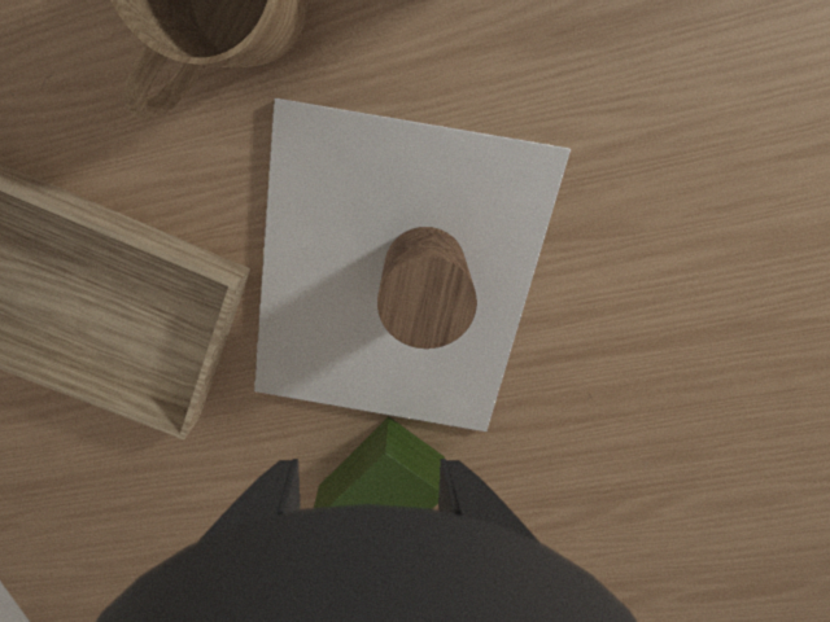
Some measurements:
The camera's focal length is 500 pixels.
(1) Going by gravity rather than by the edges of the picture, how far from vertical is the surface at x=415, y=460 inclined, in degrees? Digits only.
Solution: 0
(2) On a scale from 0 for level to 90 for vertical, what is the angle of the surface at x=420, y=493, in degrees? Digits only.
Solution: 0
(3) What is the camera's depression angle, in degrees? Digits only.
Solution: 67
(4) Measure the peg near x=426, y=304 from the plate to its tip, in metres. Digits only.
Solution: 0.064
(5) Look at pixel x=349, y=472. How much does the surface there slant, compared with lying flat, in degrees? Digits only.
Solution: 90
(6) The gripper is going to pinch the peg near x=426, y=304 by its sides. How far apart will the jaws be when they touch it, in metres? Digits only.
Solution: 0.051
